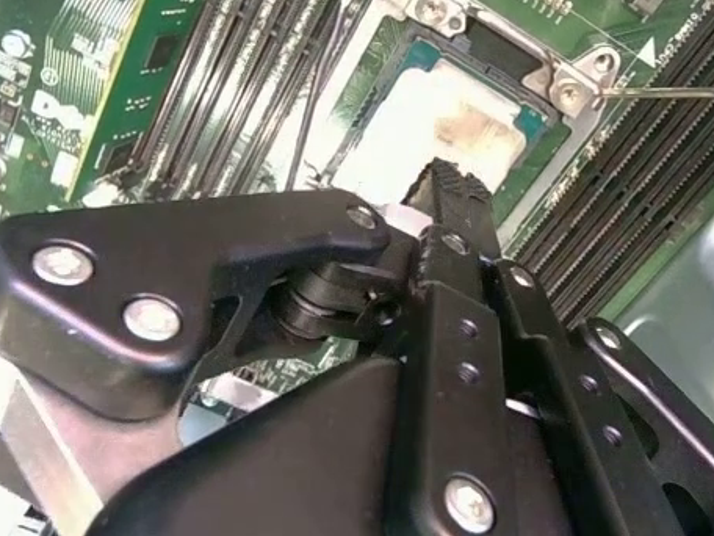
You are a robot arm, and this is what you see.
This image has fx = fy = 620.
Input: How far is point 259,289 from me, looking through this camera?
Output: 9.7 centimetres.
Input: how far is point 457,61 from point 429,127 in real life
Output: 2.0 centimetres.
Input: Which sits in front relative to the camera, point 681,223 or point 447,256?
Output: Point 447,256.
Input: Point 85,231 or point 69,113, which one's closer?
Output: Point 85,231.
